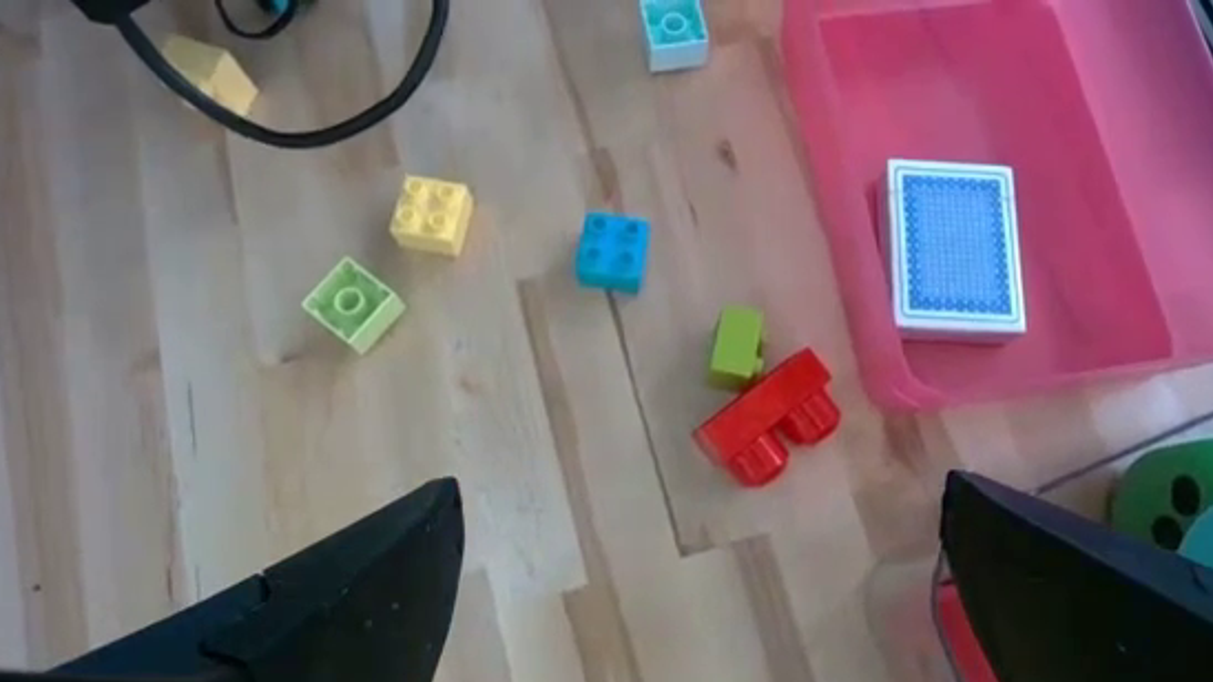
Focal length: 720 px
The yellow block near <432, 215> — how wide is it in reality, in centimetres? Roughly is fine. Just about 4 centimetres.
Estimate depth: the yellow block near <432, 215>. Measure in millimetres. About 353 millimetres from the camera.
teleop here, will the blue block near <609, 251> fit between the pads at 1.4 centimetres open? No
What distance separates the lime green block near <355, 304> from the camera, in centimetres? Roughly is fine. About 35 centimetres from the camera.
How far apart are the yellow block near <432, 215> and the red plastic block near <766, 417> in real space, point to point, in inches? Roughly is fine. ~7 inches
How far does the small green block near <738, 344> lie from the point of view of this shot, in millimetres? It's 330 millimetres away.
